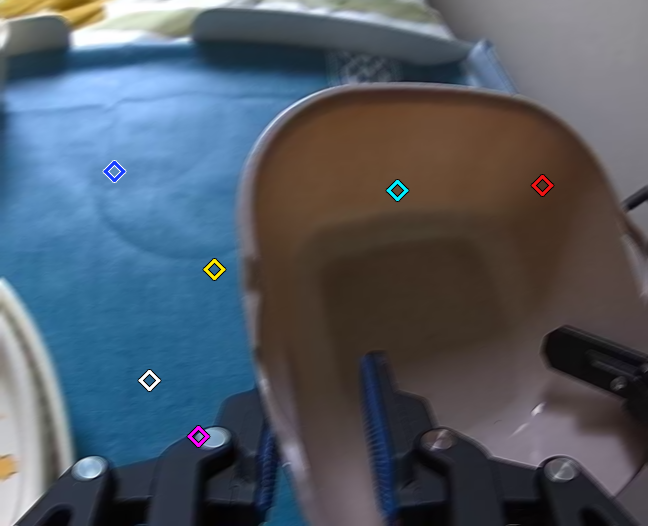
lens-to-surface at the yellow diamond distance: 21.8 cm.
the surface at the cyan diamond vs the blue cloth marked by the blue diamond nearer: The surface at the cyan diamond.
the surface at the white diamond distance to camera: 18.2 cm.
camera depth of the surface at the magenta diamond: 7.5 cm.
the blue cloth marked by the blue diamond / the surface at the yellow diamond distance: 9.2 cm.
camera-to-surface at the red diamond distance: 14.9 cm.
